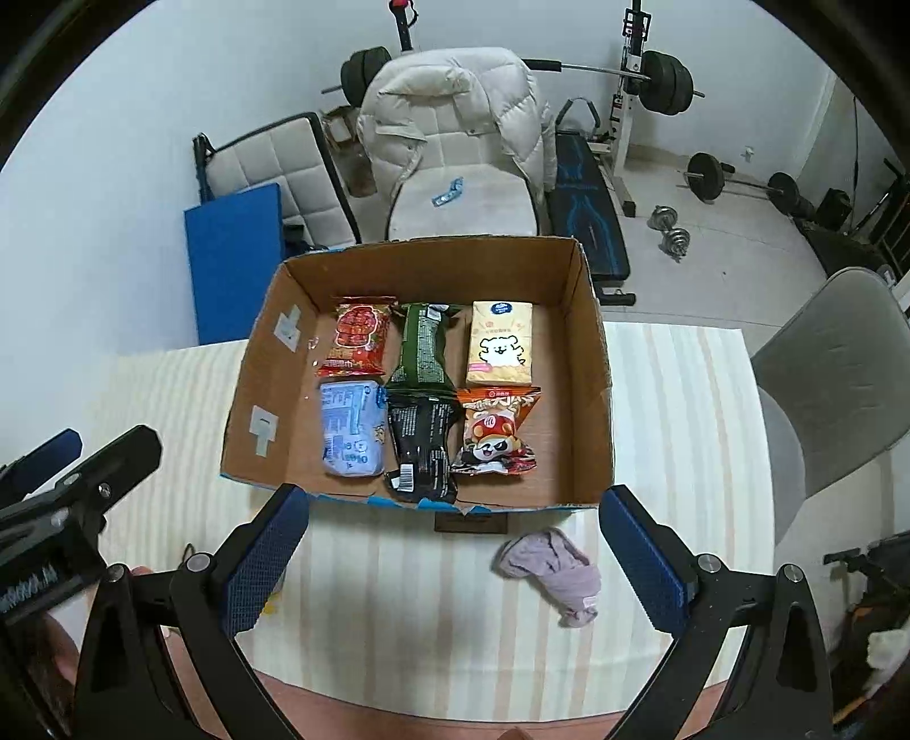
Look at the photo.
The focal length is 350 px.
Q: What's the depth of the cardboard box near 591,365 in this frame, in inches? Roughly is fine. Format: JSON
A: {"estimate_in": 11}
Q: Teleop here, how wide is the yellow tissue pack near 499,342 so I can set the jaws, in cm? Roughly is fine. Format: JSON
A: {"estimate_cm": 6}
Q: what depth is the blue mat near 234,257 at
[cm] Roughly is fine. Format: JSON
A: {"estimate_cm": 70}
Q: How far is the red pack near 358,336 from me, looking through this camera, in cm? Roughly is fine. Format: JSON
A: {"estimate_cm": 36}
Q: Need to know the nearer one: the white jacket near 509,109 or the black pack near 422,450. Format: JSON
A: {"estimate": "black pack"}
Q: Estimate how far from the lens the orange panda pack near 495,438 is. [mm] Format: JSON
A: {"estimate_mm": 298}
